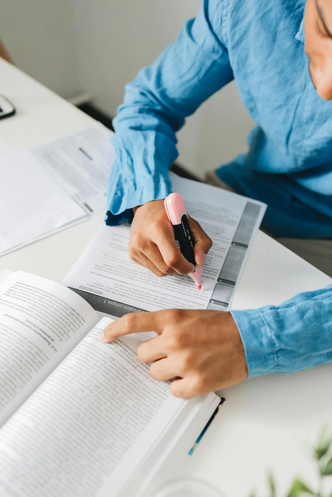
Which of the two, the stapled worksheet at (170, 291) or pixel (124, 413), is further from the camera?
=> The stapled worksheet at (170, 291)
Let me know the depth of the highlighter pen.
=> 23.4 in
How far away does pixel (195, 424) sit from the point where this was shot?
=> 19.1 in
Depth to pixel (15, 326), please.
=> 20.3 in
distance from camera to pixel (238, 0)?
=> 25.3 in
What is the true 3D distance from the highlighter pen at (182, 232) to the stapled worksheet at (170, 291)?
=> 2.8 in
